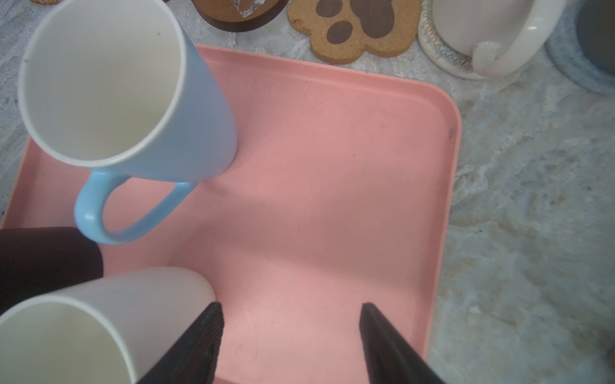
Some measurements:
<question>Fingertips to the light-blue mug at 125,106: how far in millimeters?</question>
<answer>~165 mm</answer>
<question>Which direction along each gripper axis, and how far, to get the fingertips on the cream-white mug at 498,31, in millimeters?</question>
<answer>146 mm right, 115 mm up, 125 mm forward</answer>
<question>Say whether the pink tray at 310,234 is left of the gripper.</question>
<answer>nope</answer>
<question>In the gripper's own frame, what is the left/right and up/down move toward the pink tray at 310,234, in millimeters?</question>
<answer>13 mm right, 27 mm down</answer>
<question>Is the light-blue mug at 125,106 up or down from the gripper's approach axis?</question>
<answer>up</answer>
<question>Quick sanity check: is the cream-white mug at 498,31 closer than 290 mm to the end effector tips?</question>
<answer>yep</answer>
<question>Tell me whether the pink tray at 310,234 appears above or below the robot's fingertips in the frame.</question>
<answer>above</answer>
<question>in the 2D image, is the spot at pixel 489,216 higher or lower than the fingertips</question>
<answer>higher</answer>
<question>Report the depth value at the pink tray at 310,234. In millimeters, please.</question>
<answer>~188 mm</answer>
